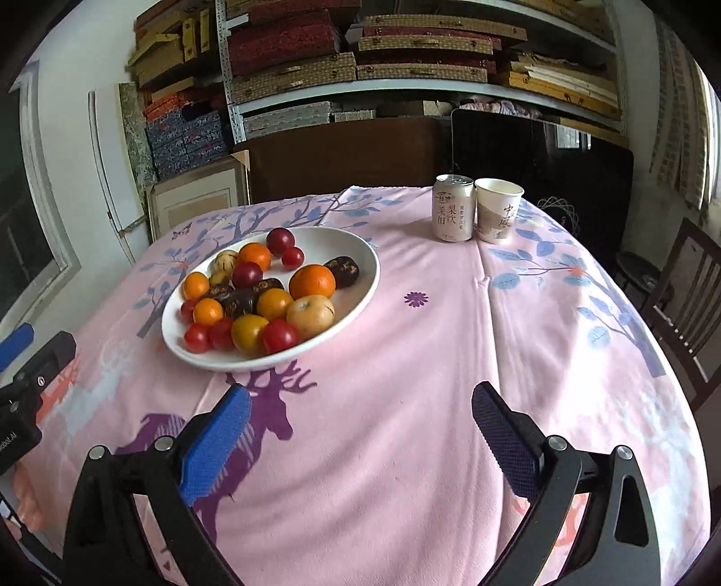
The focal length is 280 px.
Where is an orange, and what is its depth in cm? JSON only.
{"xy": [314, 279], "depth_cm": 25.5}
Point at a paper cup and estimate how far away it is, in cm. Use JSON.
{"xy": [496, 196], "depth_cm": 31.1}
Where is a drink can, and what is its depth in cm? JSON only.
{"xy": [454, 202], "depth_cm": 33.5}
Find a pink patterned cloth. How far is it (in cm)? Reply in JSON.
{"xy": [361, 473], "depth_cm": 16.0}
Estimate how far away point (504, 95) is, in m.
0.777
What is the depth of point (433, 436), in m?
0.175
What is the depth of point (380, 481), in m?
0.154
